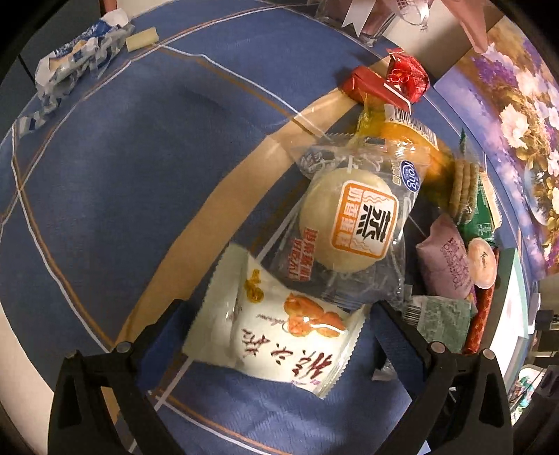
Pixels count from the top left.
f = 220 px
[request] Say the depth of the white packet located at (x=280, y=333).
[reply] 8.8 centimeters, roughly.
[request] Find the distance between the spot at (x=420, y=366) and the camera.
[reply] It's 5.6 centimeters away.
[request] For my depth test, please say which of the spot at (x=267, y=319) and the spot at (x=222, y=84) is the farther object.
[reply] The spot at (x=222, y=84), by depth.
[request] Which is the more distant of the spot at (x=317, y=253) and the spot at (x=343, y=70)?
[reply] The farther one is the spot at (x=343, y=70).
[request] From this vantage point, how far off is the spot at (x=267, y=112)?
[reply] It's 14.1 centimeters away.
